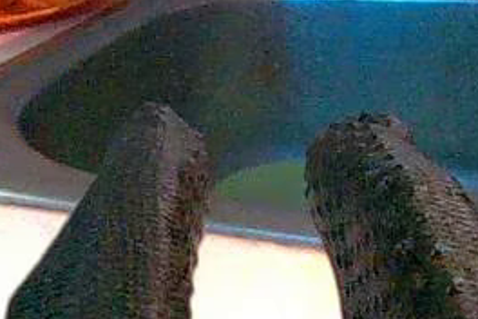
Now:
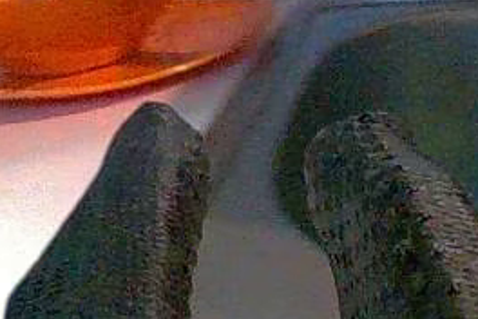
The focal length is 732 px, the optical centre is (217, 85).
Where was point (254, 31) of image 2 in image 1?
out of view
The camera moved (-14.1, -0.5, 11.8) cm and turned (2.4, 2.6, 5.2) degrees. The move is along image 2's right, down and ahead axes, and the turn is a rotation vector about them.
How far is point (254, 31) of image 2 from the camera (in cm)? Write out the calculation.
Same point in image 1: out of view, so can't triangulate
Depth ≈ 48.2 cm
